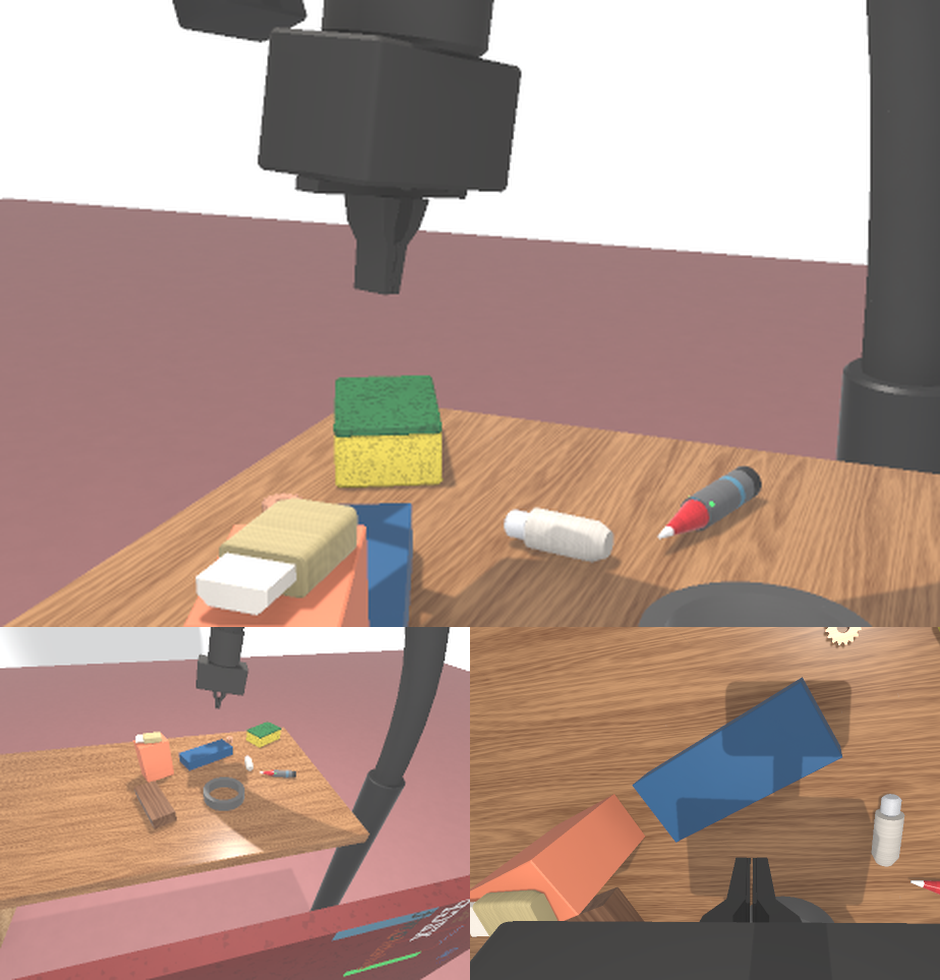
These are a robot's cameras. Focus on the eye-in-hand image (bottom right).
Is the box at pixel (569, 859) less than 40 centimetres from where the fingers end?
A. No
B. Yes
B
